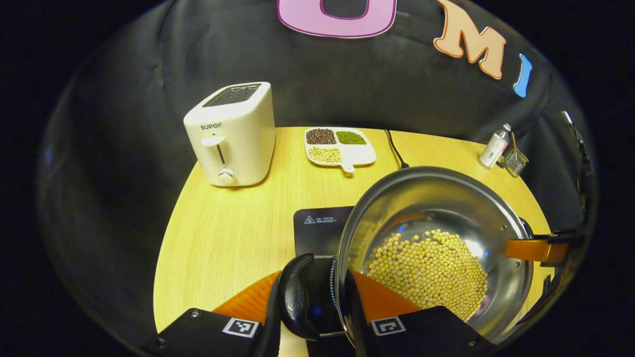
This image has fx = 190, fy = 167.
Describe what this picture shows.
A gripper with orange fingers holds a metal pot of yellowish beans over a light wooden table, with a white toaster and a divided dish of beans behind it.

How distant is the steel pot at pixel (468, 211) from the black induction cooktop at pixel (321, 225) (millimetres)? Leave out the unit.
207

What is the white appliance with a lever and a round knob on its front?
It is a toaster.

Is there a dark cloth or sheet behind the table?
Yes, there is.

